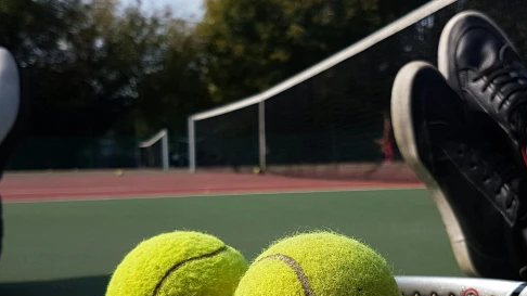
Operator: How far away does the surface at column 457, row 202 sit from the point where this was shot? Reply in plain English.
Robot: The surface at column 457, row 202 sits about 1.023m away.
Operator: Pick the nearer of the surface at column 275, row 271 and the black sneaker at column 463, row 172. Reply in plain English.
Robot: The surface at column 275, row 271 is the nearer one.
Operator: How far is the surface at column 275, row 271 to the black sneaker at column 463, row 172? Reply in plain English.
Robot: I'd say 0.479m.
Operator: Now find how far the surface at column 213, row 283 is from the surface at column 457, row 202. Reply in plain English.
Robot: 0.473m
Operator: I'd like the distance from the camera to the surface at column 213, row 283. Reply in plain English.
Robot: About 0.620m.
Operator: How far does the surface at column 421, row 84 lie from the point of view of this shot? Reply in plain English.
Robot: Roughly 1.020m.
